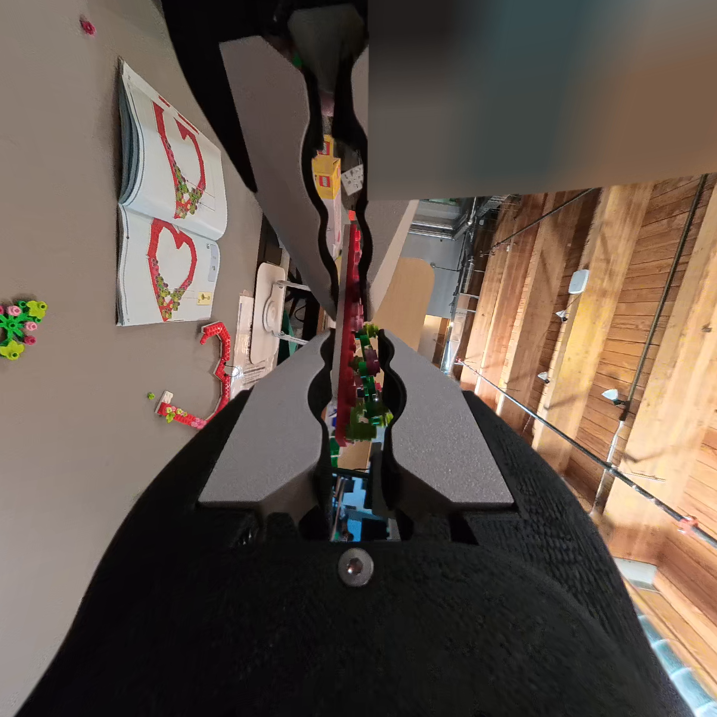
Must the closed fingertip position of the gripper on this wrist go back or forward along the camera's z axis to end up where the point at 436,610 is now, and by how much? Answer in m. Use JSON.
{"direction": "back", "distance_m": 0.108}

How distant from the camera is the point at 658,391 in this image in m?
2.16

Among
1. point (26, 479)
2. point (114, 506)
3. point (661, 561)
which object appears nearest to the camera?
point (26, 479)

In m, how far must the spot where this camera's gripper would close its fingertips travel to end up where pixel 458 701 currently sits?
0.13

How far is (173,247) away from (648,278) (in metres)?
3.94

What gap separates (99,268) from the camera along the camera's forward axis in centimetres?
29.7

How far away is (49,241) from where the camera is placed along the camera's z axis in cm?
25.0

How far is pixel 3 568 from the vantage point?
0.26m

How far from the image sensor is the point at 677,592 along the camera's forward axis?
2.13 metres

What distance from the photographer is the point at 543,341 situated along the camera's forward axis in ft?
14.64

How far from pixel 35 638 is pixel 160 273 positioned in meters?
0.40

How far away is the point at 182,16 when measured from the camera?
0.291 ft

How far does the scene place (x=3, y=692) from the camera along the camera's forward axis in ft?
0.91

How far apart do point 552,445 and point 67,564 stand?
4.17 m

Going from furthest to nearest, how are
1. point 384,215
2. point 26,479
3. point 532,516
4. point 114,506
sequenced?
point 114,506
point 26,479
point 384,215
point 532,516

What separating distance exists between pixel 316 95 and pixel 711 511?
10.666ft

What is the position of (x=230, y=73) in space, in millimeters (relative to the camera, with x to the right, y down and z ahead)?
(-40, -90, 95)

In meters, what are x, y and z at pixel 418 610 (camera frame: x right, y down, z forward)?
(0.009, 0.038, 0.045)

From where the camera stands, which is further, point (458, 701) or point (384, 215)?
point (384, 215)

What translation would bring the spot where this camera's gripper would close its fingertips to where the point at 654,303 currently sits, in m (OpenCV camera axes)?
(2.712, -0.488, 2.607)

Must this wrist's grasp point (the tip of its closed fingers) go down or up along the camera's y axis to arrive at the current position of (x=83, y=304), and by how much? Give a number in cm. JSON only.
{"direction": "up", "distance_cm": 3.8}

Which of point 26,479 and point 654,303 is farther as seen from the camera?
point 654,303

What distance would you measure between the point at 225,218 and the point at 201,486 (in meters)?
0.49

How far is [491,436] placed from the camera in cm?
7.9

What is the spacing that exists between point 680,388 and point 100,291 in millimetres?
3106

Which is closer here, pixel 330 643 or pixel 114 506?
pixel 330 643

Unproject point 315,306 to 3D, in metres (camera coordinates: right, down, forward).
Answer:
(-0.277, -0.332, 1.929)
